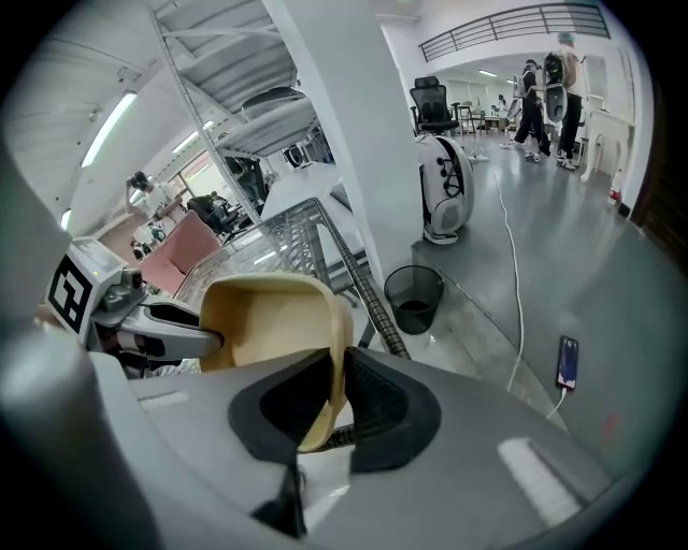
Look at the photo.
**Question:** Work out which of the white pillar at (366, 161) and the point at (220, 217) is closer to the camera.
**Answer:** That would be the white pillar at (366, 161).

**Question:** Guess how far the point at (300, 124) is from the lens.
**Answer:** The point at (300, 124) sits about 81.0 centimeters away.

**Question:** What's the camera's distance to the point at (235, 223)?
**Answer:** It's roughly 289.8 centimeters from the lens.

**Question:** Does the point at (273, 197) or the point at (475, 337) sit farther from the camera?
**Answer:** The point at (273, 197) is further.

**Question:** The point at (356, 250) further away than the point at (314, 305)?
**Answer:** yes

